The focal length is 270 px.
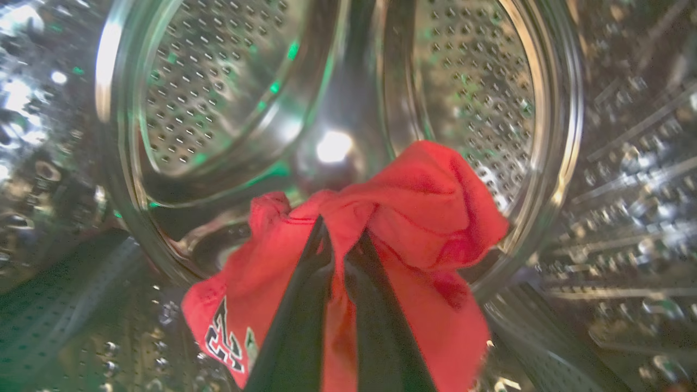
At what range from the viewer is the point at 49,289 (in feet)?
0.558

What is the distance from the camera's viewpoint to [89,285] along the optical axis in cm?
19.5

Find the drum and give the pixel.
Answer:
(218, 81)
